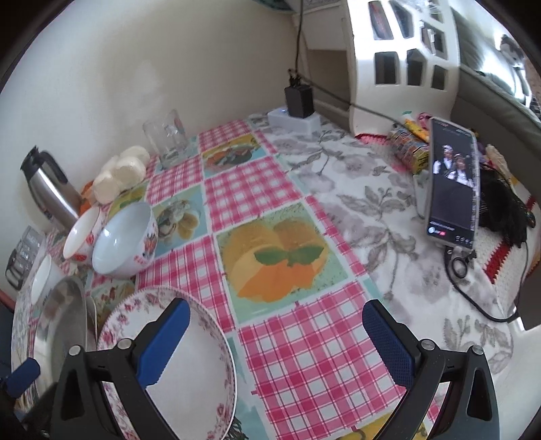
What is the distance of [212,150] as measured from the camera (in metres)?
0.402

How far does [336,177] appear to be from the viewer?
0.922 feet

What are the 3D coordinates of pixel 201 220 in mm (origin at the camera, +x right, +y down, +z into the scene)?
(-101, -26, 276)

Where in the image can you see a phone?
(453,183)

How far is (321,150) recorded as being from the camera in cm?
32.9

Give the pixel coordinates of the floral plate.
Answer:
(189,372)

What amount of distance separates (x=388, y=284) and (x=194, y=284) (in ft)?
0.673

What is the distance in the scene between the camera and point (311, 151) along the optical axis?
13.07 inches

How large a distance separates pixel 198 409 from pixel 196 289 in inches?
5.10

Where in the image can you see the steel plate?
(60, 321)

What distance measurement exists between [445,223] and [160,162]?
572mm

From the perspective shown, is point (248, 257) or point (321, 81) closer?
point (248, 257)

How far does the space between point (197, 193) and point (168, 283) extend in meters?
0.156

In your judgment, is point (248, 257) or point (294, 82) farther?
point (294, 82)

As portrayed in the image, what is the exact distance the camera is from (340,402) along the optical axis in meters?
0.125

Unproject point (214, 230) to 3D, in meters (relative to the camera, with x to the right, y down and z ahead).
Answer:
(-0.076, -0.011, 0.259)

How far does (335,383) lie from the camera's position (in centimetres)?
13.7

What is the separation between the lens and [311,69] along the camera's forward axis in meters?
0.438

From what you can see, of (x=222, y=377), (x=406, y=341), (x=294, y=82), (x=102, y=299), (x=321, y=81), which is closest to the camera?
(x=406, y=341)

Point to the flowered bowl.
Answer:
(82,239)

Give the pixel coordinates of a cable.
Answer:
(471, 301)

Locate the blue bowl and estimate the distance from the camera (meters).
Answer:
[125,239], 0.246 meters

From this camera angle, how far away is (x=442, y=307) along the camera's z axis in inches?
5.87
